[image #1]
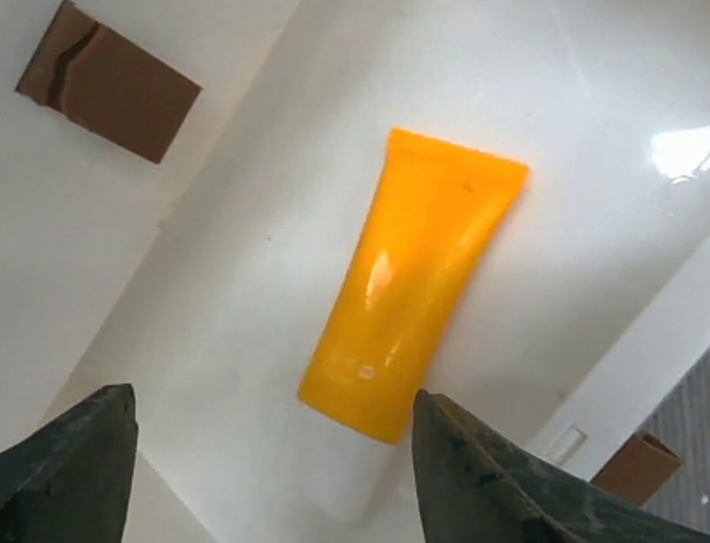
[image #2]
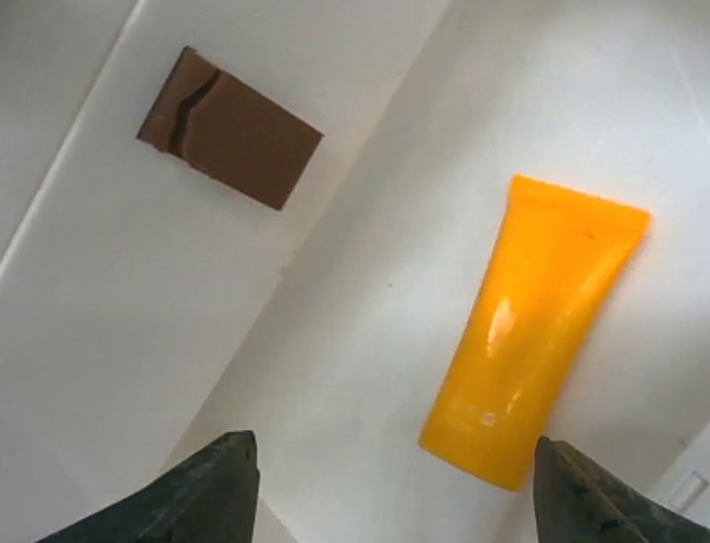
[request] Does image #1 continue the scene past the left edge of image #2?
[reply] no
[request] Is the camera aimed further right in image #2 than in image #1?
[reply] no
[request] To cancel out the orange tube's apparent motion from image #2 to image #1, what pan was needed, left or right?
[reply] left
